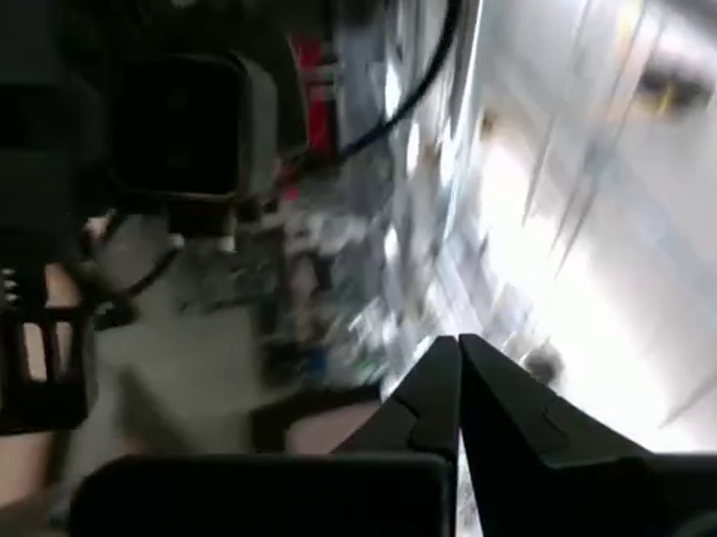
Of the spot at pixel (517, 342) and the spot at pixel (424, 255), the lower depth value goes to the spot at pixel (517, 342).
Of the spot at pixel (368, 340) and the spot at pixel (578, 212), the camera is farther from the spot at pixel (368, 340).
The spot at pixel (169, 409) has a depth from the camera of 3.24 m.
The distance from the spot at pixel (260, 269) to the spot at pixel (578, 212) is 2.40 m.
